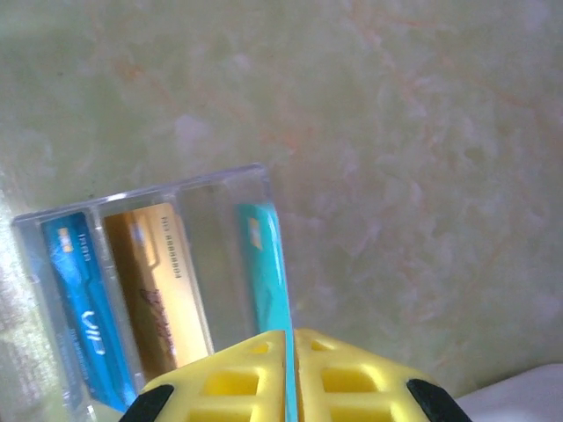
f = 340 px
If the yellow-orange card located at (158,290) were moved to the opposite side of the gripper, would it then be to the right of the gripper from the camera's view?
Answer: yes
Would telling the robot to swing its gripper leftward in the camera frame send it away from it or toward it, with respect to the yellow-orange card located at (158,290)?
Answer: toward it
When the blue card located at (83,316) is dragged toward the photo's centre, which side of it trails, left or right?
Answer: left
